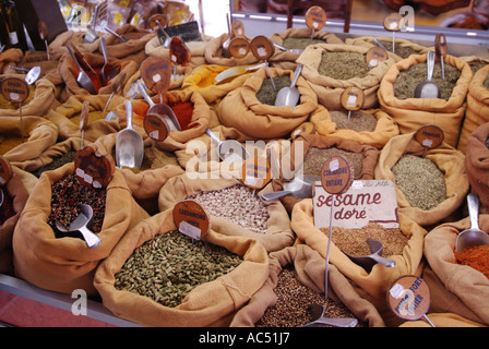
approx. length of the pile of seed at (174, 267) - 0.9 ft
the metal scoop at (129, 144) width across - 0.3 ft
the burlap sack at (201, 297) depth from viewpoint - 3.5 ft
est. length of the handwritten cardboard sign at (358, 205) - 0.7 ft
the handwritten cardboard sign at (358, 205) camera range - 4.4 ft
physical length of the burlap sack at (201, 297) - 1.2 ft
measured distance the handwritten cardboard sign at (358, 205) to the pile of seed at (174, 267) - 1.6 ft
